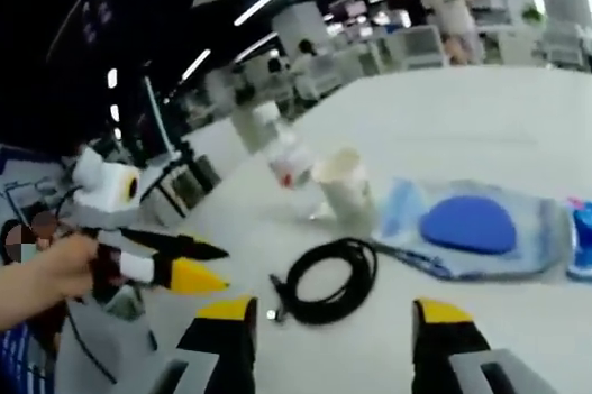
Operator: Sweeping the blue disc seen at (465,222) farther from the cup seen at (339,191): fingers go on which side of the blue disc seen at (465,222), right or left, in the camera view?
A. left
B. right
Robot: A.
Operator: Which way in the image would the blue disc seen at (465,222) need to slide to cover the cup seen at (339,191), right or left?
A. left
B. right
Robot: A.
